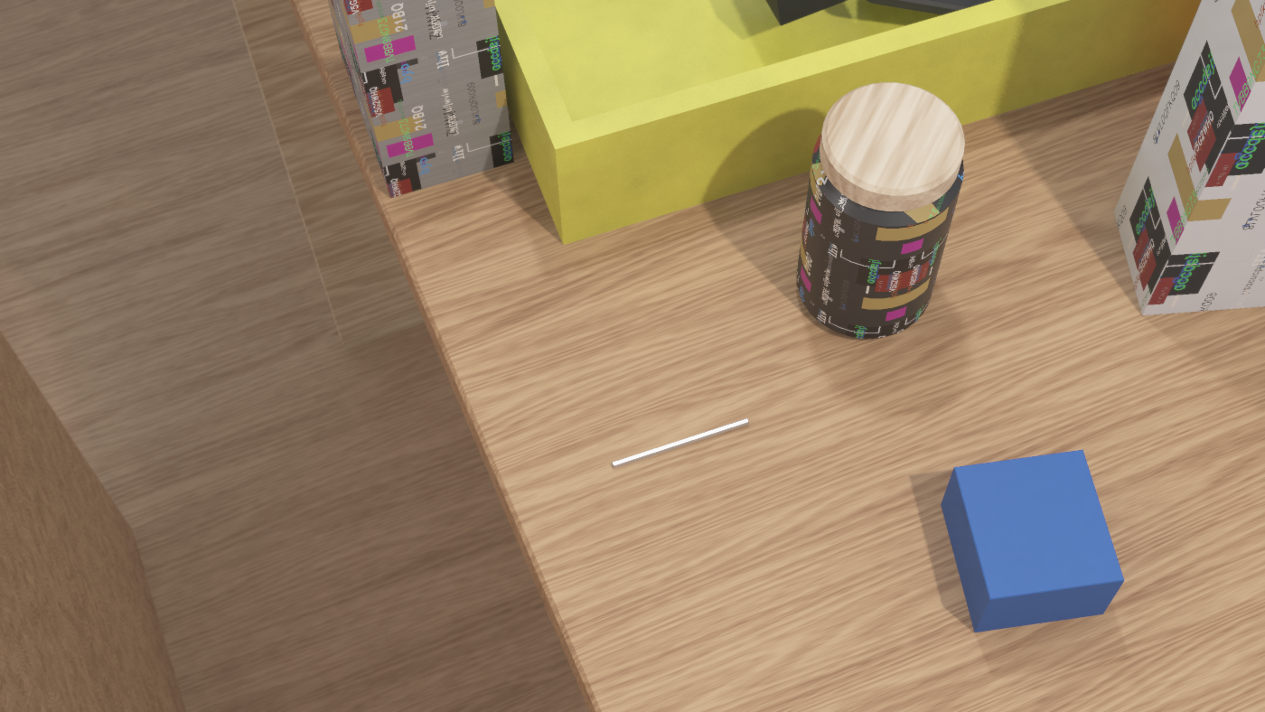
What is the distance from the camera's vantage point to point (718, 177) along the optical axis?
79.0cm

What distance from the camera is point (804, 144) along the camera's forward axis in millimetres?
792

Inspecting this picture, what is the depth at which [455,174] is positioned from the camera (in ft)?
2.654

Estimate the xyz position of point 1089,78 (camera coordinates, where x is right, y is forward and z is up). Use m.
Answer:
(0.230, 0.831, 0.140)

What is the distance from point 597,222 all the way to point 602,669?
0.218 metres

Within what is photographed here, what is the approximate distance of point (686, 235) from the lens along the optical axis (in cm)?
79.5

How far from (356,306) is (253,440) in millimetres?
185

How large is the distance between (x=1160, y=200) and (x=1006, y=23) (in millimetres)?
110

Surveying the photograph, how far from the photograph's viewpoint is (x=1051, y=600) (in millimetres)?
670

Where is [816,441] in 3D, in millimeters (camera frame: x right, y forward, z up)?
(82, 738, -38)

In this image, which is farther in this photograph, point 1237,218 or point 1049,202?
point 1049,202

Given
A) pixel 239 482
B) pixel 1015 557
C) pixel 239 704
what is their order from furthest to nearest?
pixel 239 482, pixel 239 704, pixel 1015 557

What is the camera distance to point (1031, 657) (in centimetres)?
68.6

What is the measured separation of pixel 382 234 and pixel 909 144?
110.6 cm

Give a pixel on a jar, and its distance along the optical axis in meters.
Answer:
(879,209), 0.675 meters

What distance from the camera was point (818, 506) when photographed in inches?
28.41

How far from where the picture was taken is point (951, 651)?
2.256ft

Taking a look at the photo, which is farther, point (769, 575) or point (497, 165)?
point (497, 165)
